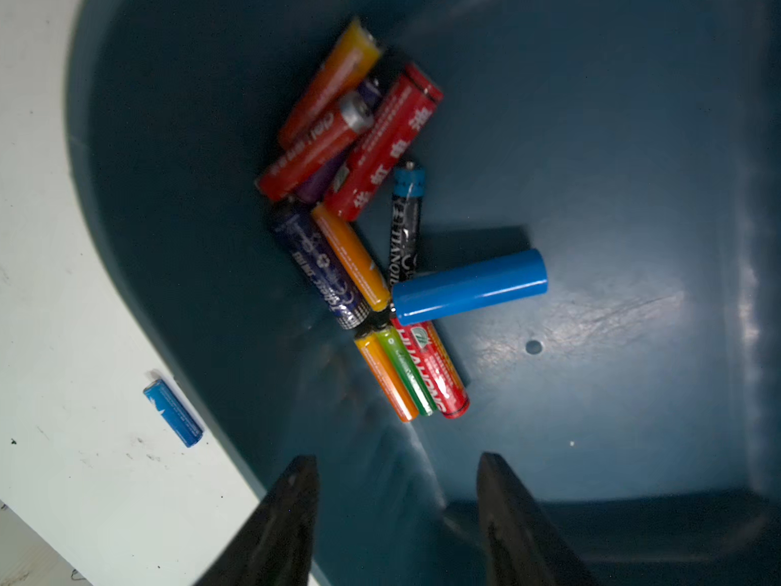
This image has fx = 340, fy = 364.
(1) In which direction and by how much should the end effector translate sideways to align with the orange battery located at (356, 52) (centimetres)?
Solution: From here, 1.2 cm to the left.
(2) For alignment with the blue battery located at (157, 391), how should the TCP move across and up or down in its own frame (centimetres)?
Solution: Aligning the claw with the blue battery located at (157, 391) in the gripper frame takes 14.2 cm to the left and 5.6 cm down.
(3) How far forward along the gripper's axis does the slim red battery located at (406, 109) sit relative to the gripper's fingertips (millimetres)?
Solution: Looks like 44 mm.
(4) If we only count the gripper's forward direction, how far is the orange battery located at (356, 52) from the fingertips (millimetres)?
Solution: Looks like 42 mm.
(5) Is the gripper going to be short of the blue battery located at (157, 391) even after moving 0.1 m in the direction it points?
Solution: No
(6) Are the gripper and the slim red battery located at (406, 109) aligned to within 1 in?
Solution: No
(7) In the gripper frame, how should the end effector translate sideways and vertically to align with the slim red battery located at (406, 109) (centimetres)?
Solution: Move 0.1 cm to the right and 8.5 cm up.
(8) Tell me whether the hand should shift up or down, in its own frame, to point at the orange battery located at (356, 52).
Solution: In the gripper's frame, pointing straight at the orange battery located at (356, 52) requires the gripper to move up.
